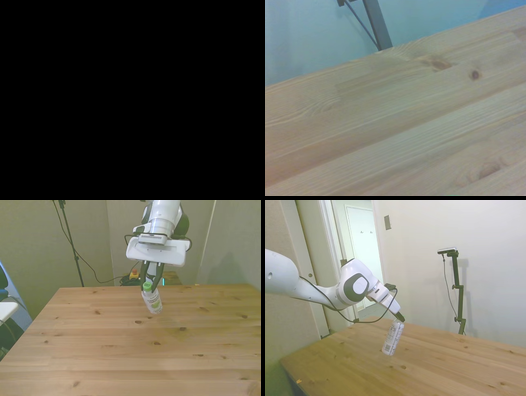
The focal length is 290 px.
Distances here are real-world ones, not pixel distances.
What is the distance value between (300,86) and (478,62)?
298mm

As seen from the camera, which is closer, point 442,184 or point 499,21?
point 442,184

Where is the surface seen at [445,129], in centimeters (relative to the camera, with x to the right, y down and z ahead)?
(7.3, 4.5, 41.7)

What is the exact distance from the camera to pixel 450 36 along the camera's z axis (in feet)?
1.761

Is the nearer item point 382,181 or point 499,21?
point 382,181

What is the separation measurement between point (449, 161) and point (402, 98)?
121mm

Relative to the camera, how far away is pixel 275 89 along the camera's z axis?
0.454m

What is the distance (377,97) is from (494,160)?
0.190m

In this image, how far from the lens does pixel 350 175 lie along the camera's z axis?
373 mm

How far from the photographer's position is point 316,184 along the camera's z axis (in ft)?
1.198

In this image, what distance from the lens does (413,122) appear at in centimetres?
42.2

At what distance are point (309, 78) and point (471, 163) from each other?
0.919 feet

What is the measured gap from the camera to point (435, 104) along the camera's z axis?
44.2 cm

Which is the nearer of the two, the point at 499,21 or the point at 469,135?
the point at 469,135

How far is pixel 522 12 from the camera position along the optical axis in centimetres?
58.2

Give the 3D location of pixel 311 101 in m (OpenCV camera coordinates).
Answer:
(-0.128, 0.005, 0.441)

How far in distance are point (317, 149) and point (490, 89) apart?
0.916 ft

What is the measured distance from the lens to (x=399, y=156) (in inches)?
15.36

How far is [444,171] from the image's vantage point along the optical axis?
0.379m

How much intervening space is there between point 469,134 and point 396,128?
0.341 feet

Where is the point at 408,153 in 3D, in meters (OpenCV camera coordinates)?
(0.018, 0.075, 0.393)
